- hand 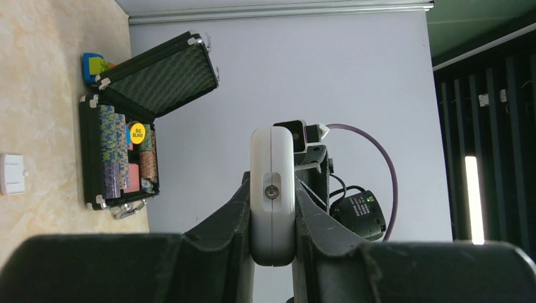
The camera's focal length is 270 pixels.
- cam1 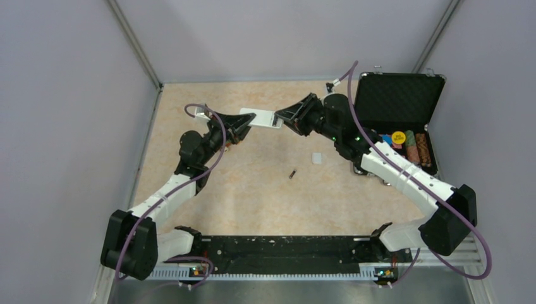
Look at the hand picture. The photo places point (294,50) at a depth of 33.7 inches.
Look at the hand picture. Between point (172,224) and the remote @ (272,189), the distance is 31.1 inches.
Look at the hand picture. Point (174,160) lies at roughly 31.9 inches from the camera.
